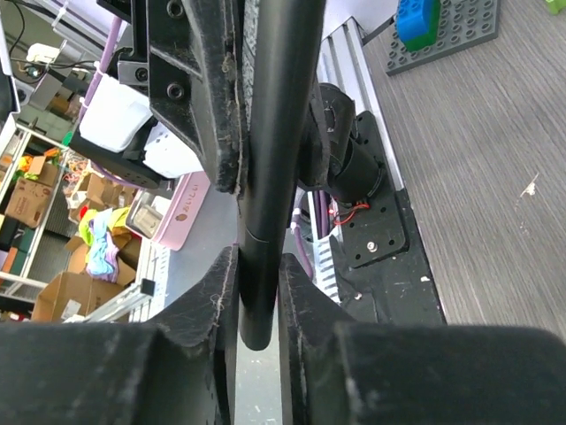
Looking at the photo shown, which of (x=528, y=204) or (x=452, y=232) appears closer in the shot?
(x=528, y=204)

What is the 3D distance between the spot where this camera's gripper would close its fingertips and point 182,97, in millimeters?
71

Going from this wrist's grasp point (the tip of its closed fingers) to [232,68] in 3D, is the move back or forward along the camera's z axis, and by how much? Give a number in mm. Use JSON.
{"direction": "back", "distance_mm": 48}

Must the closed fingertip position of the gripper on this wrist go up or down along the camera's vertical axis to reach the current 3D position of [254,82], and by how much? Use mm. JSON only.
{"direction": "up", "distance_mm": 47}

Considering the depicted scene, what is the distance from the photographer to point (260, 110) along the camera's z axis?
8.8cm

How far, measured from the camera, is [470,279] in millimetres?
330

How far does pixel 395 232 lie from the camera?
1.278 feet

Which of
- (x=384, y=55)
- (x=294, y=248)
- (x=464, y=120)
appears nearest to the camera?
(x=464, y=120)

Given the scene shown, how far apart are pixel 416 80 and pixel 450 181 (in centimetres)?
15.1

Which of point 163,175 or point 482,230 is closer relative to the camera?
point 482,230

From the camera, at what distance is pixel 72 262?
297.4 cm

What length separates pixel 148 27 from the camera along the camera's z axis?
0.453 feet

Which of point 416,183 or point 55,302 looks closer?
point 416,183

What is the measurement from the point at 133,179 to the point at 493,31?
17.59 inches

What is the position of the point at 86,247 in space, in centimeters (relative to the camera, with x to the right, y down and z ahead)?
(-154.1, 27.3, 292.1)

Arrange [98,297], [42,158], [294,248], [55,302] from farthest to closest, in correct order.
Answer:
[42,158] → [98,297] → [55,302] → [294,248]

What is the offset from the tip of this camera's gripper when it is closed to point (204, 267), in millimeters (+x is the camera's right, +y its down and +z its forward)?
(-120, 73, 472)

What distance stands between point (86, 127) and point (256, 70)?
1.242 ft

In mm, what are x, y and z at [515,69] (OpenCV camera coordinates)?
(226, -139, 378)

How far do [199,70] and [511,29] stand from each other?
40.7 centimetres

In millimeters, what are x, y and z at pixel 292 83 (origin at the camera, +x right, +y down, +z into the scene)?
(2, -28, 83)

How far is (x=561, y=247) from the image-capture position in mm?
294

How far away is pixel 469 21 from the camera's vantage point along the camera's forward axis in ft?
1.40

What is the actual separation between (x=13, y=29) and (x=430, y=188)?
0.65 m

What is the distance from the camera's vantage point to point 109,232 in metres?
2.54

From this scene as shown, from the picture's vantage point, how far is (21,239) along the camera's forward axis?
3.34m

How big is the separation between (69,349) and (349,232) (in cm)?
41.0
